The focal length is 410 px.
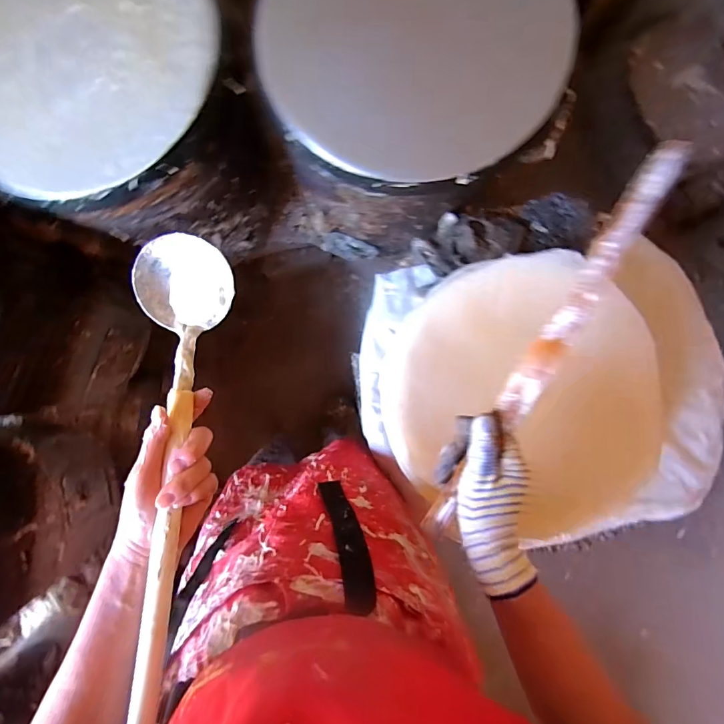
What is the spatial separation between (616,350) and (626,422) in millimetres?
102

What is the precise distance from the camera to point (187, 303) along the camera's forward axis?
0.40 m

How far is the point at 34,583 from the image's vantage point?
693 millimetres

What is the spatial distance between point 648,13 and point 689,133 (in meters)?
0.33

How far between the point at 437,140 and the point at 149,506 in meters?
0.57

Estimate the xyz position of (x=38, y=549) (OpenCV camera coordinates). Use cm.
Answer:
(-55.8, 31.9, 67.6)

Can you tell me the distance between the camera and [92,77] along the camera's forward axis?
45.6cm

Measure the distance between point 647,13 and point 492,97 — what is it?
954mm

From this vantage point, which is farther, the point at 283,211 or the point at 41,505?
the point at 283,211

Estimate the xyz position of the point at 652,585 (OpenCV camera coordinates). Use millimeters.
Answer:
(834, 645, 1358)

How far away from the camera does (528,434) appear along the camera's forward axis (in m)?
0.66

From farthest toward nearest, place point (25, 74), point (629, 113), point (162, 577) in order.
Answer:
1. point (629, 113)
2. point (25, 74)
3. point (162, 577)

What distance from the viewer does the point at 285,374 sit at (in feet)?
4.50

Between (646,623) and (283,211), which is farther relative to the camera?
(646,623)

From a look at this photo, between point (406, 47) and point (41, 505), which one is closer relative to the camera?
point (406, 47)

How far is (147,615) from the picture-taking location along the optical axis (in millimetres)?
307

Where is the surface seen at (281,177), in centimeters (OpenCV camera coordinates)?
(-17.0, -38.5, 81.8)

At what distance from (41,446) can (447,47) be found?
3.245ft

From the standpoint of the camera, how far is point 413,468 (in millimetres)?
586

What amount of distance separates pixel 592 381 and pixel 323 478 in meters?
0.41

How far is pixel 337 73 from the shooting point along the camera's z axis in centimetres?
53.9

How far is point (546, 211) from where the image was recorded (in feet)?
2.29

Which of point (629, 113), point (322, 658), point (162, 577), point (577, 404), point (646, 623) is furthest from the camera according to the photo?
point (646, 623)
